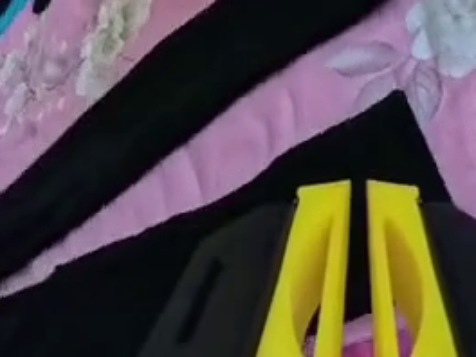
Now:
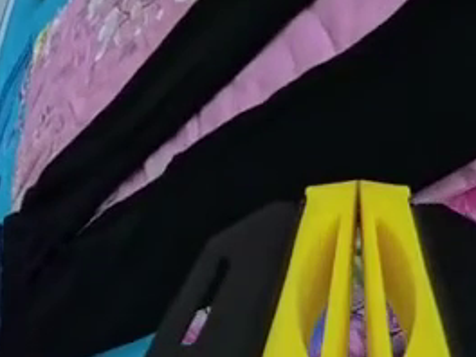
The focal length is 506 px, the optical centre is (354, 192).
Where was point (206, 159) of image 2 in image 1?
[85, 278]
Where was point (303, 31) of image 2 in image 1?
[177, 170]
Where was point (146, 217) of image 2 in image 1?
[29, 320]
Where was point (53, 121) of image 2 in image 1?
out of view
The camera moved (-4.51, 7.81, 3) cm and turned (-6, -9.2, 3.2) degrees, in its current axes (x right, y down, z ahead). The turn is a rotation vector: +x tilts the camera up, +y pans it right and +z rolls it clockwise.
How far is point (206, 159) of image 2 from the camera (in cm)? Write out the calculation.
Same point in image 1: (85, 278)
Lens distortion: too large to triangulate
Depth ~ 46.2 cm
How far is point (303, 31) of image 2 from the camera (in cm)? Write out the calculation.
Same point in image 1: (177, 170)
Lens distortion: too large to triangulate
Depth ~ 42.1 cm
